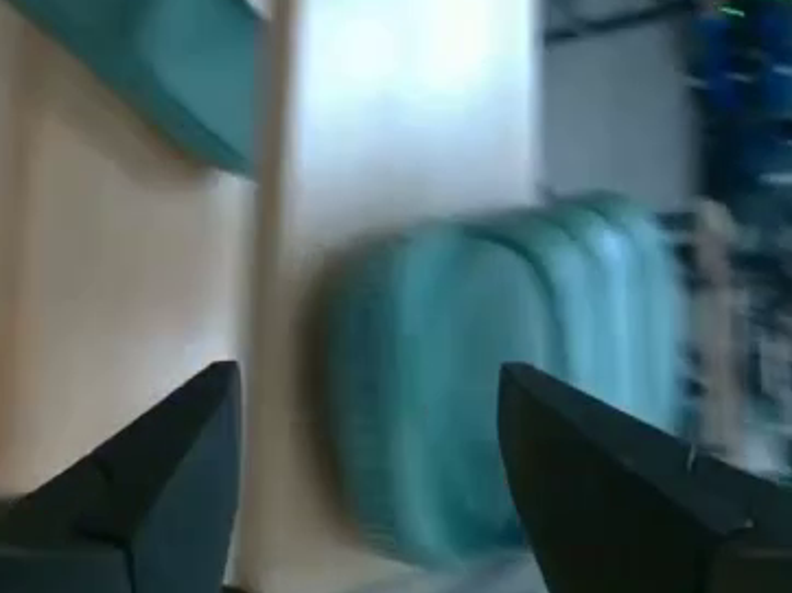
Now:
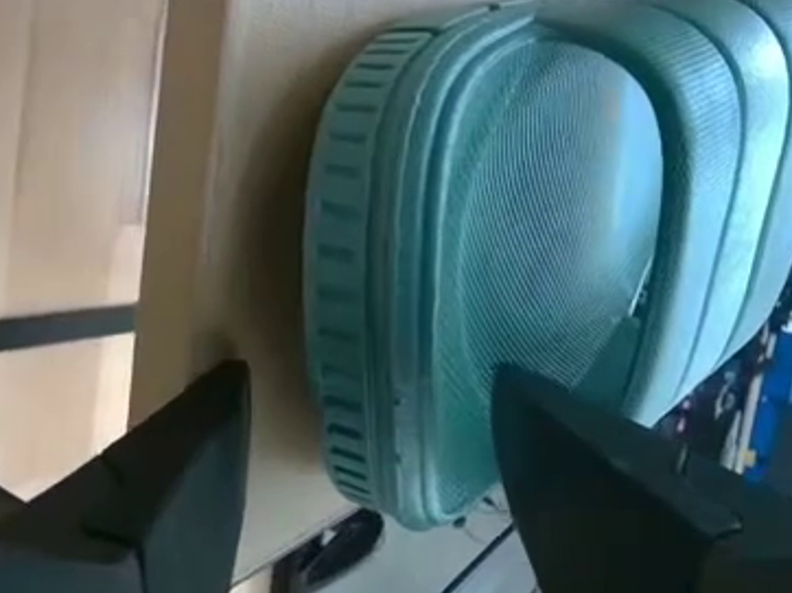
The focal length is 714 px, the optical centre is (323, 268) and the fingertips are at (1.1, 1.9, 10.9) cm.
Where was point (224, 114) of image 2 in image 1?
[278, 286]
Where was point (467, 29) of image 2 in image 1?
[423, 236]
